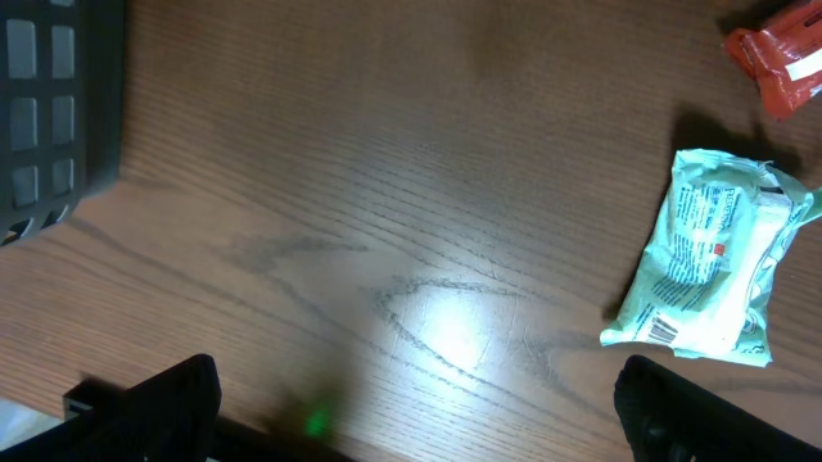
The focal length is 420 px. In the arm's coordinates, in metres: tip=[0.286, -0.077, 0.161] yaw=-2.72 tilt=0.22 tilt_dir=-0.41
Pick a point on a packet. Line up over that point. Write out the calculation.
Packet: at (737, 205)
Where the gripper would land: (455, 205)
Gap right in the image ≈ 0.134 m
Gap up in the image ≈ 0.016 m
Image right, in the arm's axes = (cos(yaw), sin(yaw)) = (cos(-2.72), sin(-2.72)) = (-0.912, -0.409)
Image up, in the arm's axes = (-sin(yaw), cos(yaw)) = (0.409, -0.912)
Move = gap right * image right + gap up * image up = 0.134 * (-0.912, -0.409) + 0.016 * (0.409, -0.912) = (-0.116, -0.069) m
New position = tip + move = (0.286, -0.077) + (-0.116, -0.069) = (0.170, -0.146) m
Distance to move = sqrt((-0.116)^2 + (-0.069)^2) = 0.135 m
Lined up before the move (within 0.02 m)? 0.135 >= 0.02, so no
